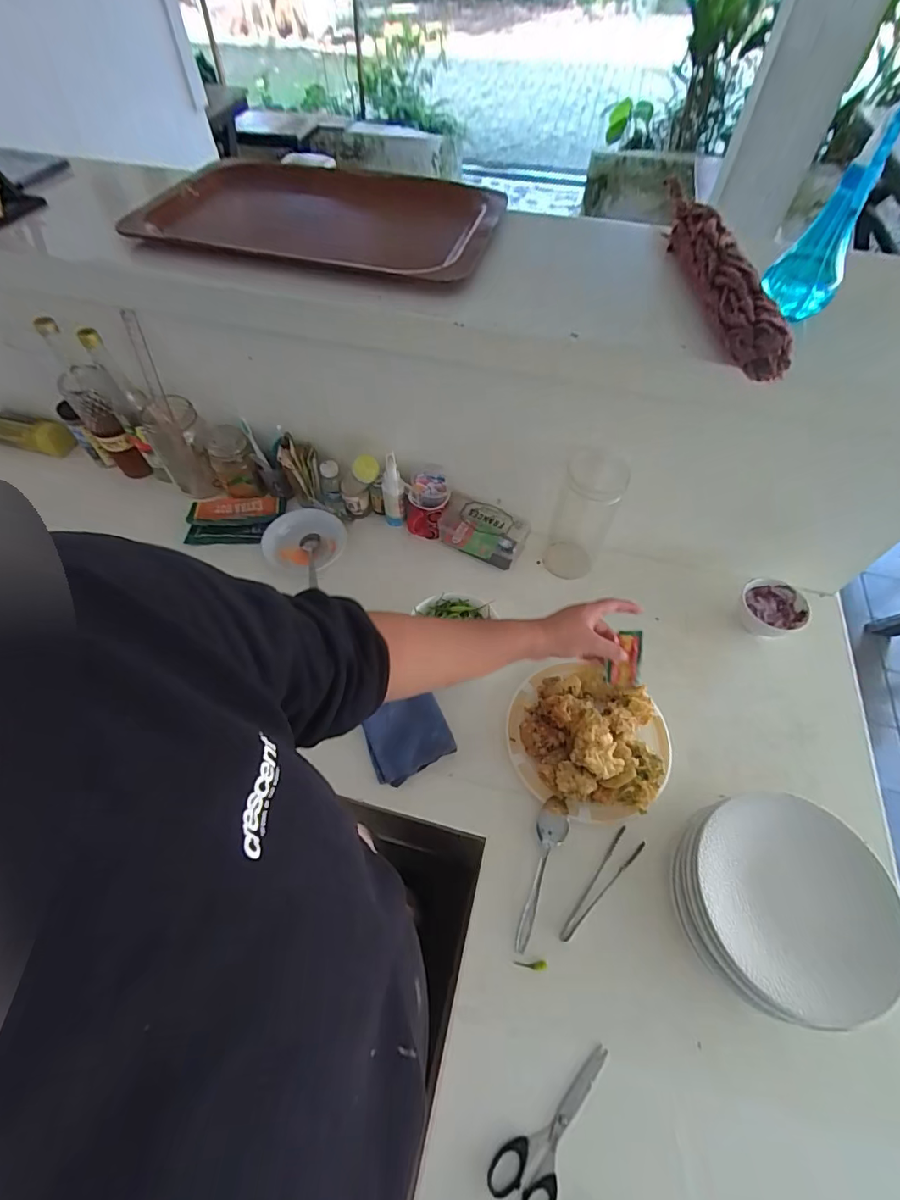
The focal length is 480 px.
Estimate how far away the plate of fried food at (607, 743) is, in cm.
65.2
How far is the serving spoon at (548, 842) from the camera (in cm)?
58.9
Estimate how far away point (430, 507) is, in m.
0.811
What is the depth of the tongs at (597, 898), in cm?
58.9
